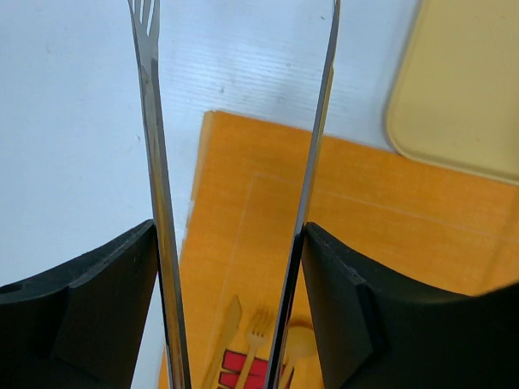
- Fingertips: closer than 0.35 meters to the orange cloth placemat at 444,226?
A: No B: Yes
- B
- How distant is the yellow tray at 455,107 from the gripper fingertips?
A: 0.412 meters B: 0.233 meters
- B
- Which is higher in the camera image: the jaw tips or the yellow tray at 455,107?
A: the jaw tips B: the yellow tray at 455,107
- B
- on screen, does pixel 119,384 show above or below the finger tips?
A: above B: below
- B
